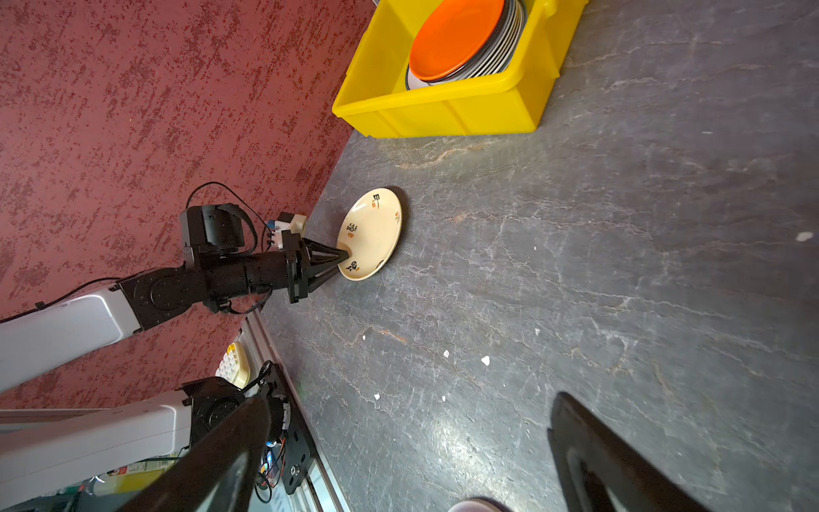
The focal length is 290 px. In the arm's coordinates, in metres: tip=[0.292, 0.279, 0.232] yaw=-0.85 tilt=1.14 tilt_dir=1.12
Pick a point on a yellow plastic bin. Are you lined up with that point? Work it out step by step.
Yellow plastic bin: at (496, 103)
Spot straight below the gripper: (569, 418)
Offset right in the picture ≈ 0.020 m (as if seen from straight overhead; perspective puts the point's pixel left of the landing spot)
Offset up in the picture ≈ 0.289 m
Picture right, in the arm's axes = (cos(yaw), sin(yaw)) = (cos(-0.85), sin(-0.85)) = (0.660, -0.751)
Picture up, in the arm's axes = (-sin(yaw), cos(yaw)) = (0.751, 0.660)
Move = offset right × picture right + offset up × picture up = 0.020 × (0.660, -0.751) + 0.289 × (0.751, 0.660) = (0.230, 0.176) m
Goal = tip + move = (0.292, 0.279) + (0.230, 0.176) = (0.522, 0.455) m
Distance to move = √(0.230² + 0.176²) = 0.290 m
Lined up (within 0.02 m)? 0.290 ≥ 0.02, so no
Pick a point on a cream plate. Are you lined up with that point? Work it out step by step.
Cream plate: at (371, 226)
Spot straight below the gripper: (569, 418)
Offset right in the picture ≈ -0.237 m
Offset up in the picture ≈ 0.276 m
Picture right, in the arm's axes = (cos(yaw), sin(yaw)) = (cos(-0.85), sin(-0.85)) = (0.660, -0.751)
Picture up, in the arm's axes = (-sin(yaw), cos(yaw)) = (0.751, 0.660)
Move = offset right × picture right + offset up × picture up = -0.237 × (0.660, -0.751) + 0.276 × (0.751, 0.660) = (0.051, 0.360) m
Goal = tip + move = (0.292, 0.279) + (0.051, 0.360) = (0.343, 0.639) m
Distance to move = √(0.051² + 0.360²) = 0.364 m
Lined up (within 0.02 m)? 0.364 ≥ 0.02, so no
